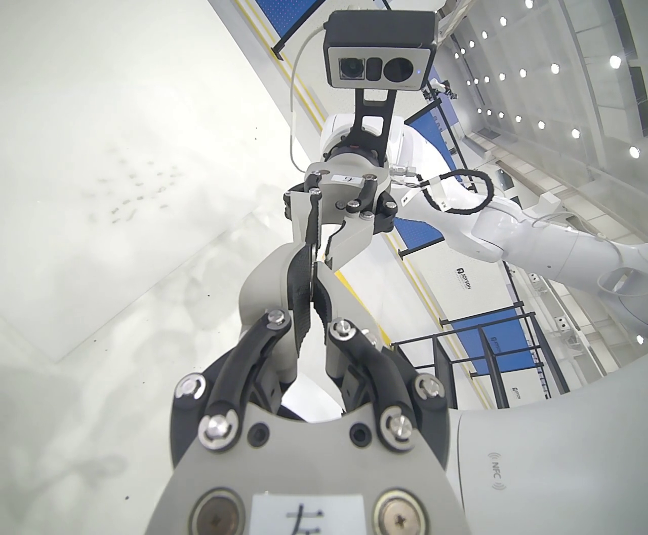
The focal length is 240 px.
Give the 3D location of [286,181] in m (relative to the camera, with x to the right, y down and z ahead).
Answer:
(-0.058, -0.181, 0.500)

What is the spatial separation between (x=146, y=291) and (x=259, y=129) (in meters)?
0.40

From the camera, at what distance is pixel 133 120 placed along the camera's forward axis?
10.27 inches

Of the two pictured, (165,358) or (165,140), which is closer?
(165,358)

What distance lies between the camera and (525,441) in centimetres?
25.7

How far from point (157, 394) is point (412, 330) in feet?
11.14

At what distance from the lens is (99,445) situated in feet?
0.53

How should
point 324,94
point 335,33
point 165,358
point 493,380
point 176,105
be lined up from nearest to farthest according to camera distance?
1. point 335,33
2. point 165,358
3. point 176,105
4. point 493,380
5. point 324,94

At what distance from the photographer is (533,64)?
4.15 m

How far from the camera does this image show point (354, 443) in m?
0.06

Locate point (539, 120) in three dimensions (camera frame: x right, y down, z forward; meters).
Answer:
(4.805, -3.170, 4.771)

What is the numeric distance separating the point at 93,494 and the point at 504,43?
25.280 ft

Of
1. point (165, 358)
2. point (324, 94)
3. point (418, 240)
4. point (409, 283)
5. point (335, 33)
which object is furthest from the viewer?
point (409, 283)

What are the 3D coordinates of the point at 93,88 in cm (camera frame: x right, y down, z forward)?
(-23.4, -19.0, 23.2)

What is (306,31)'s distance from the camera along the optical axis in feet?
7.85

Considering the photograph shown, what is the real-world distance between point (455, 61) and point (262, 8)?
17.621 feet

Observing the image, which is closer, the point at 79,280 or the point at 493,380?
the point at 79,280

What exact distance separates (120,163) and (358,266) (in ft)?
7.92

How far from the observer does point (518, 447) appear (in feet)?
0.84

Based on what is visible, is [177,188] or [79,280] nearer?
[79,280]

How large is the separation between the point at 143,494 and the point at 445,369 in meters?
2.36

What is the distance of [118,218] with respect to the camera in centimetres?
21.9

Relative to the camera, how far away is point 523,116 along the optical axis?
202.21 inches
